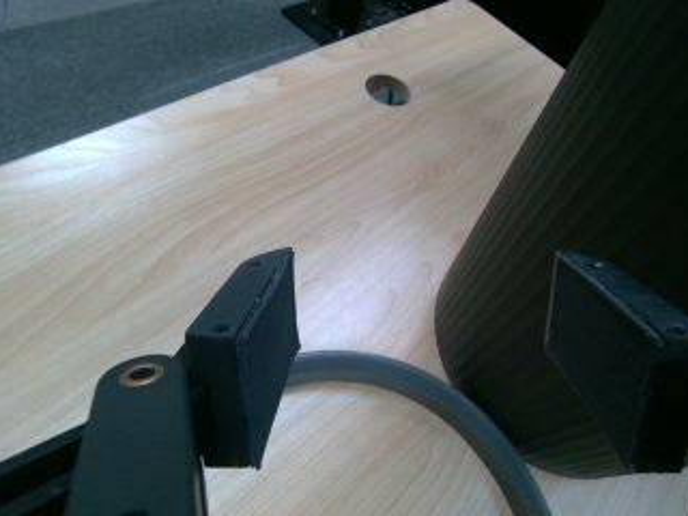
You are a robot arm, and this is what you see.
What distance separates the bin wall at (x=682, y=181) from the camera? 14.0 cm
what is distance between pixel (x=581, y=433) and pixel (x=91, y=72) 147.5 cm
Pick the farther one: pixel (x=1, y=108) or pixel (x=547, y=213). pixel (x=1, y=108)
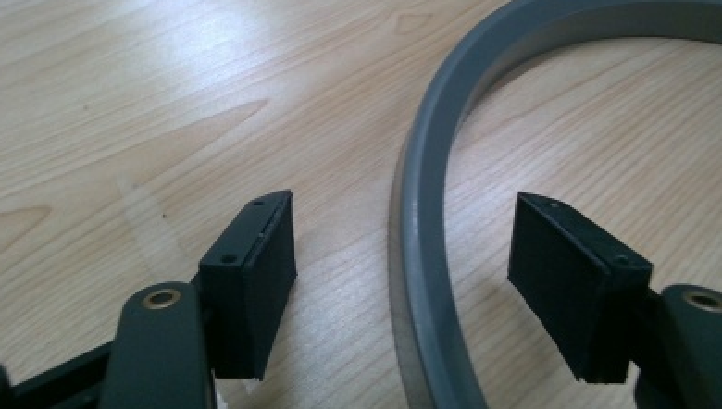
What distance separates pixel (x=600, y=167) from the camera? 13.4 cm
what is distance between pixel (x=324, y=387) and pixel (x=167, y=163) 8.2 cm
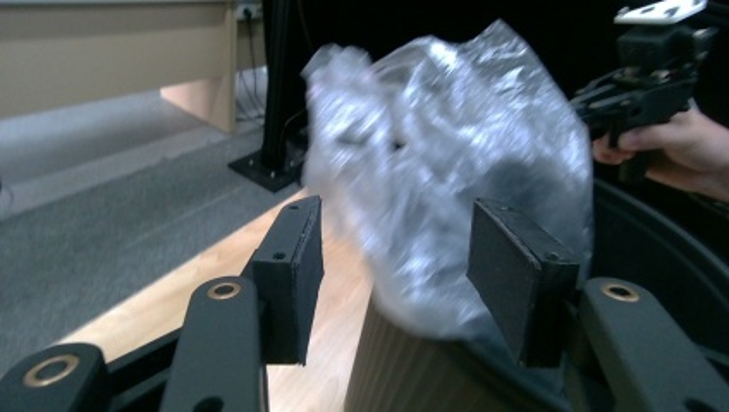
What distance separates pixel (x=104, y=246) from the camera? 128.0 cm
what is distance between pixel (x=203, y=179) and pixel (x=78, y=102) 52.9 cm
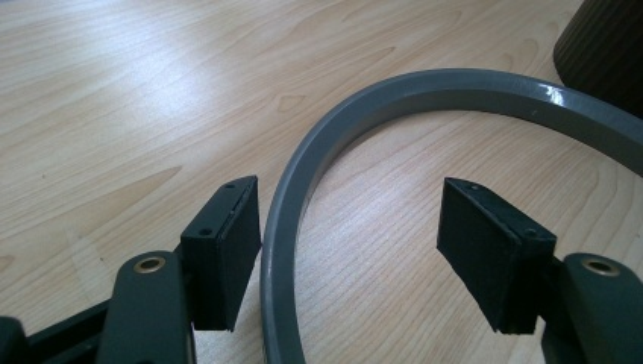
What distance separates pixel (x=270, y=337) from the camera? 9.6 cm
what is distance between pixel (x=214, y=181) and pixel (x=270, y=337) 8.7 cm
